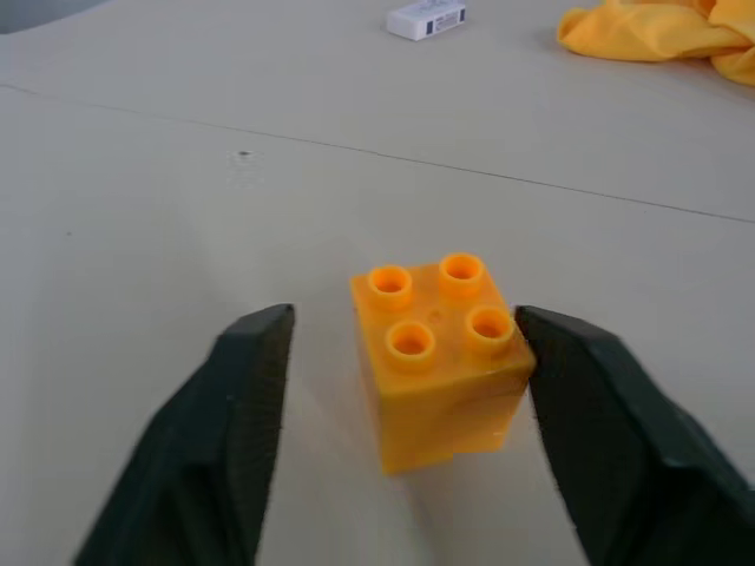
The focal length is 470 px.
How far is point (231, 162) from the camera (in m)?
0.221
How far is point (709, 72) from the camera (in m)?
0.276
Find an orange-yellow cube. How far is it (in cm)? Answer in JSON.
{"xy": [440, 360], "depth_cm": 9.2}
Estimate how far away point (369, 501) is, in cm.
10.6
